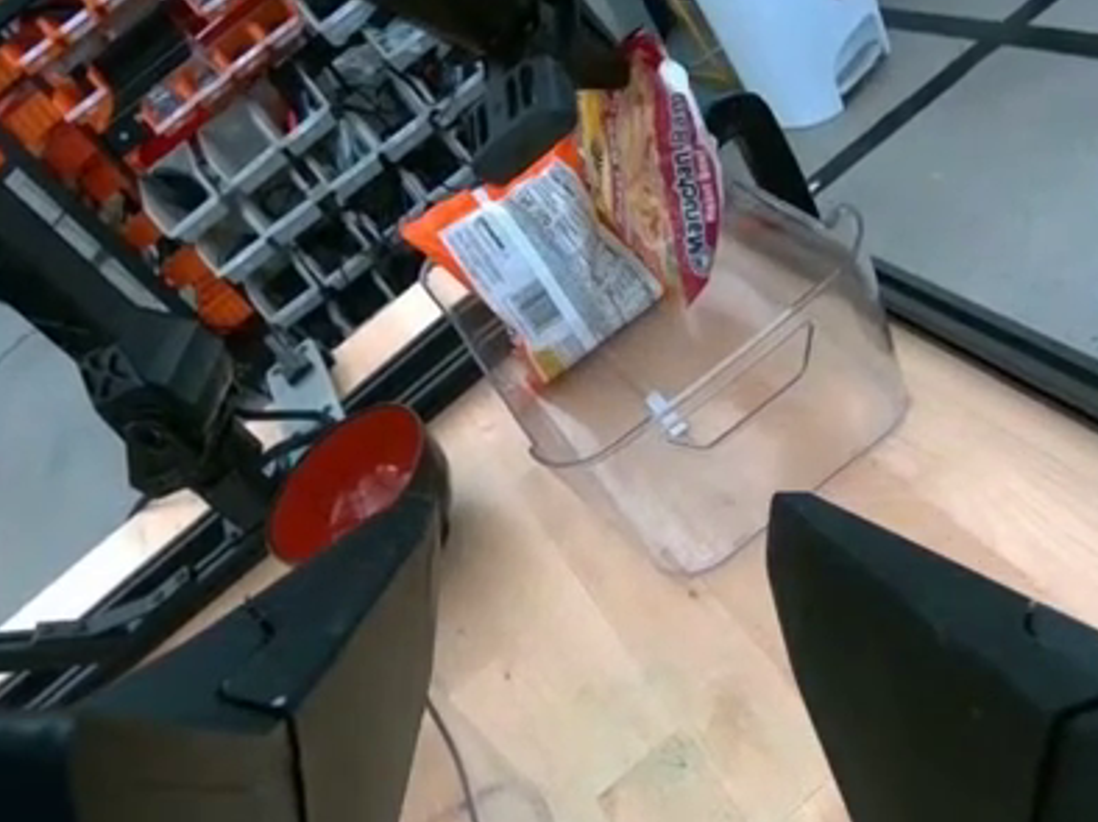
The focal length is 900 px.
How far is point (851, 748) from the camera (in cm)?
8.5
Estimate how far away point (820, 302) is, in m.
0.357
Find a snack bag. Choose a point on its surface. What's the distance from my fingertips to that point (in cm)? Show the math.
Where the fingertips would meet: pixel (601, 526), depth ~ 10.9 cm
Snack bag: pixel (650, 149), depth ~ 45.3 cm
Ahead = object depth - fingertip depth = 45.3 - 10.9 = 34.4 cm
Right of the fingertips ~ 5.8 cm
Down from the fingertips ~ -13.2 cm
Total distance = sqrt(ahead**2 + right**2 + down**2) = sqrt(34.4**2 + 5.8**2 + (-13.2)**2) = 37.3 cm
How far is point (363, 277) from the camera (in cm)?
224.5
